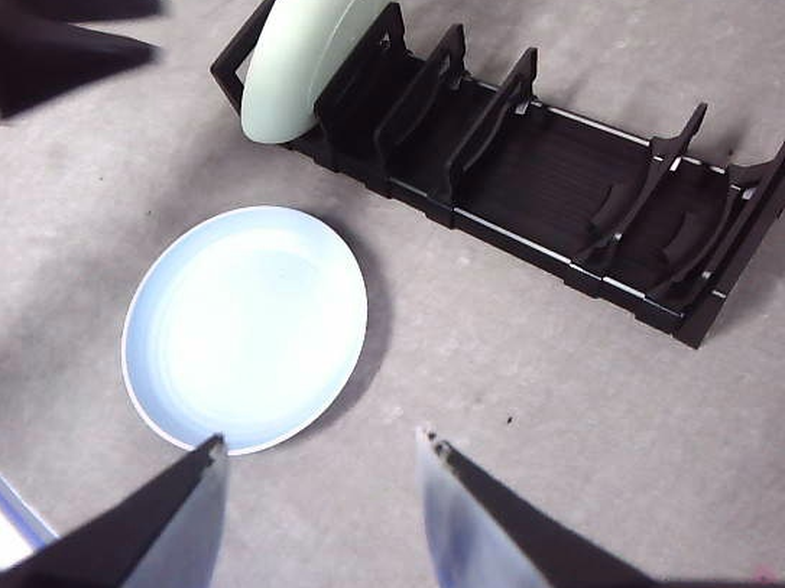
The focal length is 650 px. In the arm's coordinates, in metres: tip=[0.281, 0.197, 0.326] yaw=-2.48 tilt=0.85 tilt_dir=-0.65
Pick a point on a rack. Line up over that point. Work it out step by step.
Rack: pixel (651, 228)
Where the gripper would land: (465, 573)
Gap right in the image ≈ 0.141 m
Gap up in the image ≈ 0.216 m
Image right, in the arm's axes = (cos(yaw), sin(yaw)) = (cos(-2.48), sin(-2.48)) = (-0.789, -0.614)
Image up, in the arm's axes = (-sin(yaw), cos(yaw)) = (0.614, -0.789)
Move = gap right × image right + gap up × image up = 0.141 × (-0.789, -0.614) + 0.216 × (0.614, -0.789) = (0.021, -0.257) m
Goal = tip + move = (0.281, 0.197) + (0.021, -0.257) = (0.302, -0.060) m
Length of the move = √(0.021² + (-0.257)²) = 0.258 m
Lined up before the move (within 0.02 m)? 0.258 ≥ 0.02, so no
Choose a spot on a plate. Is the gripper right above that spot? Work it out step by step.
Plate: pixel (246, 318)
Where the gripper would land: (465, 573)
Gap right in the image ≈ -0.156 m
Gap up in the image ≈ 0.190 m
Image right, in the arm's axes = (cos(yaw), sin(yaw)) = (cos(-2.48), sin(-2.48)) = (-0.789, -0.614)
Image up, in the arm's axes = (-sin(yaw), cos(yaw)) = (0.614, -0.789)
Move = gap right × image right + gap up × image up = -0.156 × (-0.789, -0.614) + 0.190 × (0.614, -0.789) = (0.240, -0.054) m
Goal = tip + move = (0.281, 0.197) + (0.240, -0.054) = (0.521, 0.143) m
Length of the move = √(0.240² + (-0.054)²) = 0.246 m
Lined up (within 0.02 m)? 0.246 ≥ 0.02, so no
